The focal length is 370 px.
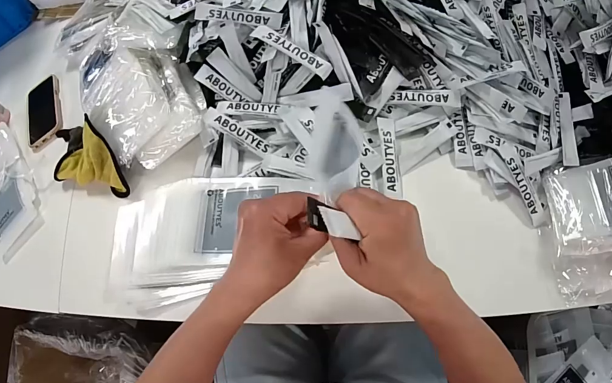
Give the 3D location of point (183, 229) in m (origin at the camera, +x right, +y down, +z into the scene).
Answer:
(-0.158, 0.046, 0.461)

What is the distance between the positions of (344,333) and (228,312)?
336 mm

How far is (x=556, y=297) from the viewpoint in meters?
0.411

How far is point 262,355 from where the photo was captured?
0.534m

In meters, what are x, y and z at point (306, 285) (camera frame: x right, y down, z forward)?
(0.001, 0.113, 0.441)

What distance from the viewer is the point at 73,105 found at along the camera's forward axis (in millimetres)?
609

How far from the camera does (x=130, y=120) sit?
1.555 ft

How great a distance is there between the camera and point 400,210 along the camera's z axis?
29.3 cm

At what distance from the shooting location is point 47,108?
655mm

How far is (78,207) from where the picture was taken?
50.6 cm

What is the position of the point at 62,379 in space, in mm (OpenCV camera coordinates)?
(-572, 419, 648)

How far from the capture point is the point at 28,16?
2.428 ft

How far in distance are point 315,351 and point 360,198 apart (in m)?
0.371

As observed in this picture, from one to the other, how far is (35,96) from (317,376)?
2.702 feet

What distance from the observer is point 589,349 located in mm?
499

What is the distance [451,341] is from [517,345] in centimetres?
33.8

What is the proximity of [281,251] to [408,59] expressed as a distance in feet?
1.129
